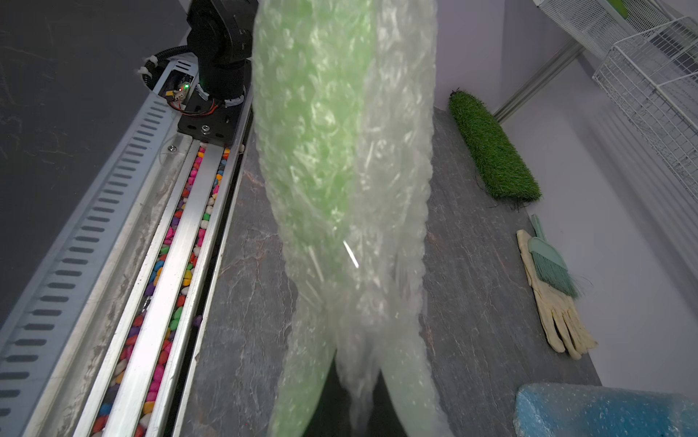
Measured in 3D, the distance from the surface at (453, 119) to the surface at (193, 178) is 69.7 cm.
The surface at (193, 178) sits 32.8 cm from the camera.
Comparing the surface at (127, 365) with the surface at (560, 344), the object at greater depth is the surface at (560, 344).
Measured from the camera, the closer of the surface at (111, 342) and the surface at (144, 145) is the surface at (111, 342).
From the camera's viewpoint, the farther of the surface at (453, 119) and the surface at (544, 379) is the surface at (453, 119).
